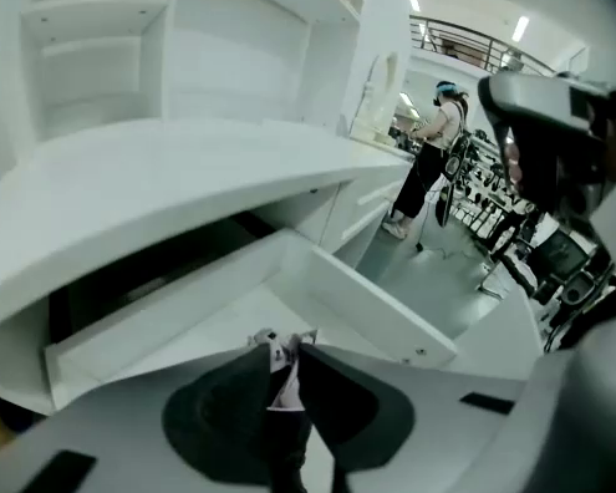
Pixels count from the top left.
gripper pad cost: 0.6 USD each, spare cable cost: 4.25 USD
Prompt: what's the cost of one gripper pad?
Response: One gripper pad costs 0.6 USD.

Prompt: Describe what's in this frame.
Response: A gripper with black fingers holds a small pale item over an open white drawer in a desk, with someone standing in a large equipment-filled room behind.

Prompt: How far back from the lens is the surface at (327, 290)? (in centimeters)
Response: About 31.7 cm.

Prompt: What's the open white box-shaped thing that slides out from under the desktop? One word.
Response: Drawer

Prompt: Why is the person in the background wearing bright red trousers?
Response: The trousers are black, not red.

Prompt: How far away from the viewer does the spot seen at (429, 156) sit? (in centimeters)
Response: About 149.9 cm.

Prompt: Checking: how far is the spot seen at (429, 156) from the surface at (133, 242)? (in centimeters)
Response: About 203.5 cm.

